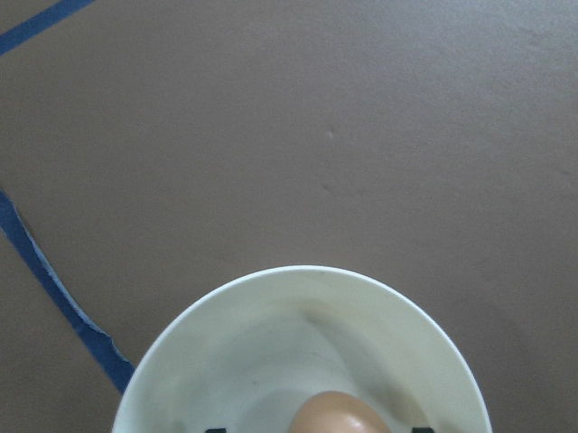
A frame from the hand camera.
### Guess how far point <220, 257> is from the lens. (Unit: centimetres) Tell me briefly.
From the viewpoint of this photo, point <220, 257> is 19 centimetres away.

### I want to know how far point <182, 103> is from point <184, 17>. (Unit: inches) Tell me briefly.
In the real scene, point <182, 103> and point <184, 17> are separated by 2 inches, point to point.

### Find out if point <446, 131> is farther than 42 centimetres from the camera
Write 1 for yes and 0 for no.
0

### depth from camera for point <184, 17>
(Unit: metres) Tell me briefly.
Point <184, 17> sits 0.22 metres from the camera.

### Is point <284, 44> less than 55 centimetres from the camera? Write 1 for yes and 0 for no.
1

